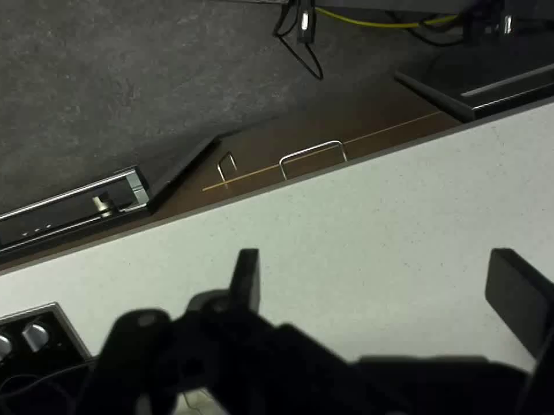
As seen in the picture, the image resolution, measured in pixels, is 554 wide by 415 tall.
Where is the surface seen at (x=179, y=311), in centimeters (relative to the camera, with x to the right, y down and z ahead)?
(-15.7, 16.9, 69.0)

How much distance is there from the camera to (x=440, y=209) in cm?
56.9

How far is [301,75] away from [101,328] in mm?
996

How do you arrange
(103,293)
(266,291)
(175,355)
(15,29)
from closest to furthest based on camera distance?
(175,355) < (266,291) < (103,293) < (15,29)

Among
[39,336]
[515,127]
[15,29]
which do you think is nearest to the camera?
[515,127]

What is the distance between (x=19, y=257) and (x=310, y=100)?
3.168 ft

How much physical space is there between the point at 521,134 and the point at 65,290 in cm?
71.7

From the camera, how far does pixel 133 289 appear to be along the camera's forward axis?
0.685 meters

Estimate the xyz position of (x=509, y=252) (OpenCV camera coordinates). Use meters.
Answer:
(0.080, 0.016, 0.144)

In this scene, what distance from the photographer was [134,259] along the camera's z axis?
66.3 centimetres

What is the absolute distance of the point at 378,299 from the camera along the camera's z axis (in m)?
0.634

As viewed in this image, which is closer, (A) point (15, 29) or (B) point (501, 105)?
(B) point (501, 105)

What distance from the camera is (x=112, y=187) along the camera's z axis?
982 mm

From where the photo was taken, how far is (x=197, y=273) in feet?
2.156

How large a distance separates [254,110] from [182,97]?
0.254 m

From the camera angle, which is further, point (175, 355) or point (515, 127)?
point (515, 127)

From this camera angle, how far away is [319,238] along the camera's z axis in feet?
1.992

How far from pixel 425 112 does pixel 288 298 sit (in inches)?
15.01

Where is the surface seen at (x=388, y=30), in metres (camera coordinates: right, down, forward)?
(0.341, -0.545, 1.290)

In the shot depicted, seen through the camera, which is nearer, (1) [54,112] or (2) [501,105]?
(2) [501,105]

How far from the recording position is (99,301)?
27.75 inches

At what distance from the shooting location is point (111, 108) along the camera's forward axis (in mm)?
1530

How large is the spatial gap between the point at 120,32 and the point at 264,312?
1173 mm
